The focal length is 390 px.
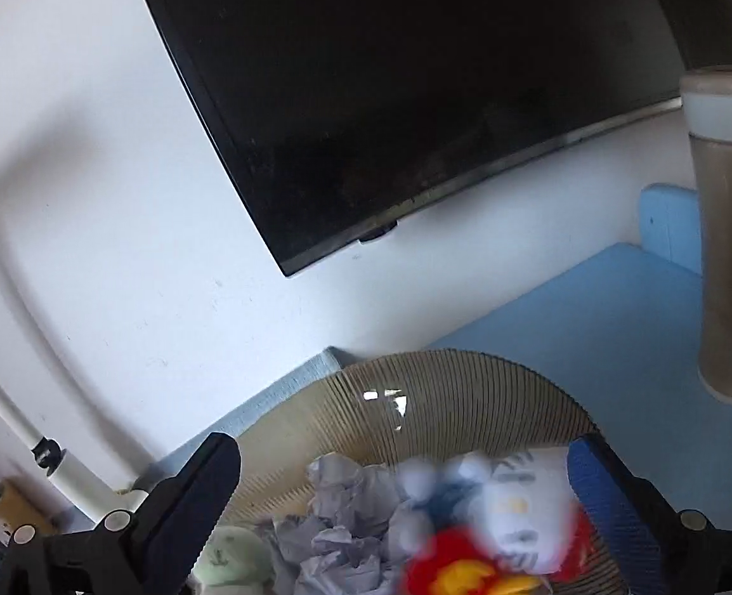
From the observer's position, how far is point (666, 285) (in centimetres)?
28.4

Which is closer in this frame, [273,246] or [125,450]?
[273,246]

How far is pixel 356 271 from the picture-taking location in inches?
13.50

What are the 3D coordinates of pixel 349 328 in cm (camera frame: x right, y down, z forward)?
(-1.5, 2.8, 36.3)

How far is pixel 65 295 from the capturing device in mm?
314

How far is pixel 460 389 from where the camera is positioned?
0.230 m

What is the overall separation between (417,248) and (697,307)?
0.848 ft

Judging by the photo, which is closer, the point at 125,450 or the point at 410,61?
the point at 410,61

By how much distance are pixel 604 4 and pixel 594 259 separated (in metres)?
0.268

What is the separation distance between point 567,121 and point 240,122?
0.721 feet

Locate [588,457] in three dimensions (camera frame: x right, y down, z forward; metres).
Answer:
(0.056, 0.041, 0.082)

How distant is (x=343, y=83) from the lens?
0.209 meters

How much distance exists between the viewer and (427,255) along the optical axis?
0.348 metres

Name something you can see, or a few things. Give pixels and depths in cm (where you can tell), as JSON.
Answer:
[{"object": "ribbed bowl", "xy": [460, 382], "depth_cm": 23.1}, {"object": "white cat plush", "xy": [498, 540]}]

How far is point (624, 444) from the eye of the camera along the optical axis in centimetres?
19.1

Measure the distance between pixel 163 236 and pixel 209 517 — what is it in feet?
0.923

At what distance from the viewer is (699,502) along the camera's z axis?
0.130m

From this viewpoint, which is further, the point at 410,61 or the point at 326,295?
the point at 326,295
